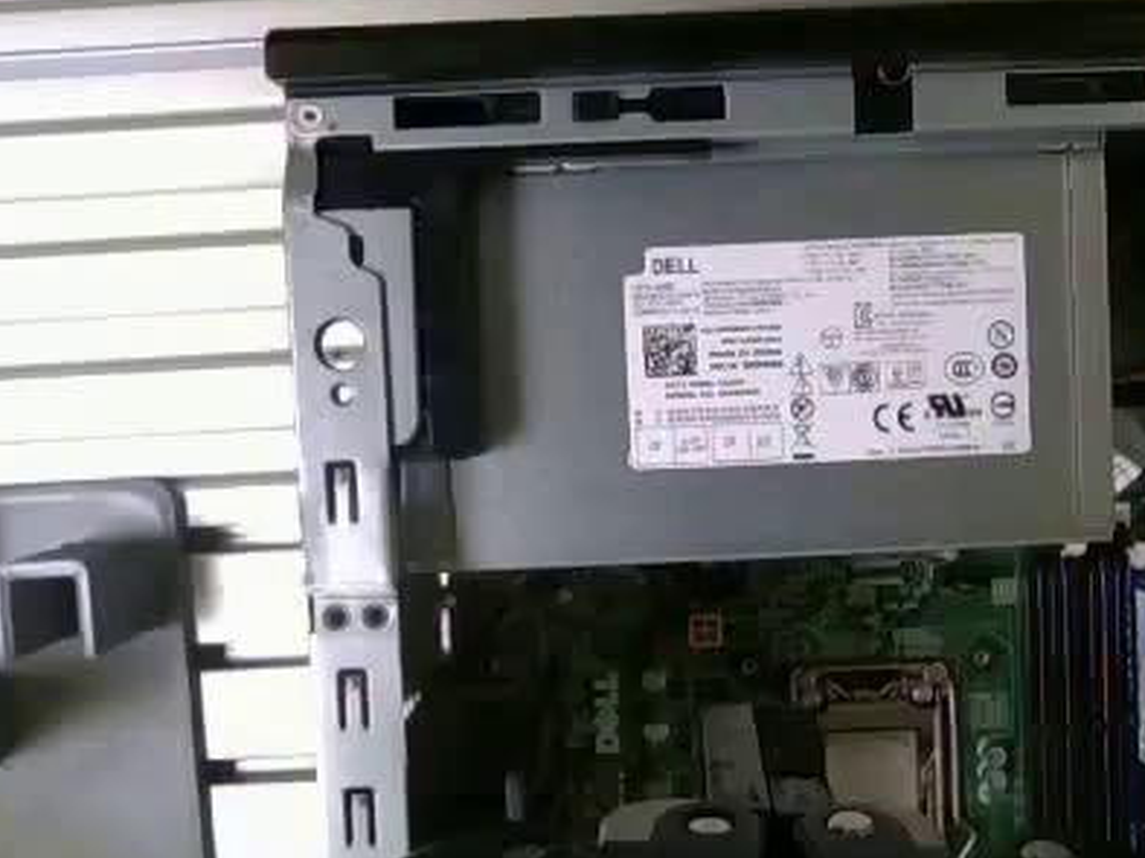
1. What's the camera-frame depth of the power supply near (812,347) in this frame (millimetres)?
Roughly 222 millimetres
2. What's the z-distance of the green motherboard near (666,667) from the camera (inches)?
Roughly 14 inches
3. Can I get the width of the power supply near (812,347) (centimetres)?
Roughly 8 centimetres
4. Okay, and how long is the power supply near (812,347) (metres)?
Roughly 0.12 metres
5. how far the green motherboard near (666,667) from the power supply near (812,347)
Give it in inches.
Roughly 7 inches
